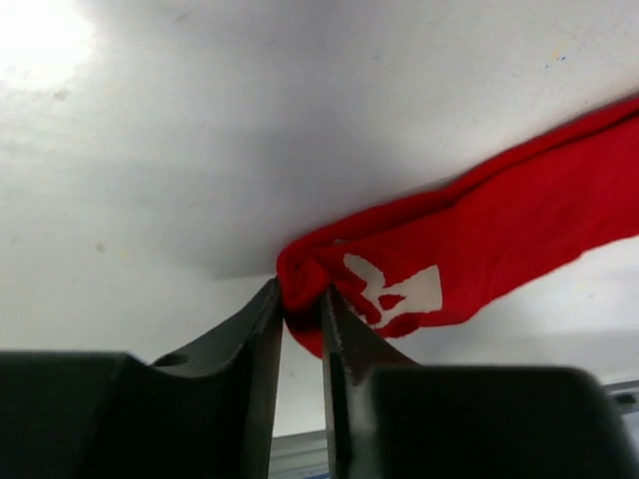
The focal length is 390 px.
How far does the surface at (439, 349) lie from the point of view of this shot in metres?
0.239 m.
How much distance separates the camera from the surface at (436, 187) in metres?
0.150 m.
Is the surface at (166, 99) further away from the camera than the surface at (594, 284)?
No.
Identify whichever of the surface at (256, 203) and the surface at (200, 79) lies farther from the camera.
The surface at (256, 203).
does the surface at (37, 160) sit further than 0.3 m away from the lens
No.
